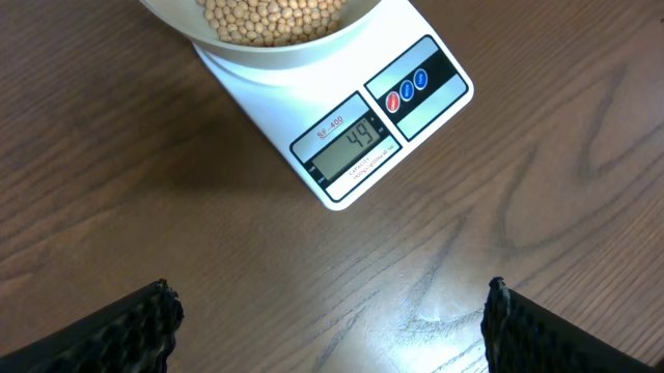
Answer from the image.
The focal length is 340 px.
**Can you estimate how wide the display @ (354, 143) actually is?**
0.020 meters

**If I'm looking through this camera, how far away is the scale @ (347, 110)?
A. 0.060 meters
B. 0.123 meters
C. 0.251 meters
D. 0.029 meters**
C.

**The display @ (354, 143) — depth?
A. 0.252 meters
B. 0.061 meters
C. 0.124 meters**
A.

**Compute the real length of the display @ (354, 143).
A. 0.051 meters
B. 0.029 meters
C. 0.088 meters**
A.

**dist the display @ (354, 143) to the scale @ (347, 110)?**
0.025 meters

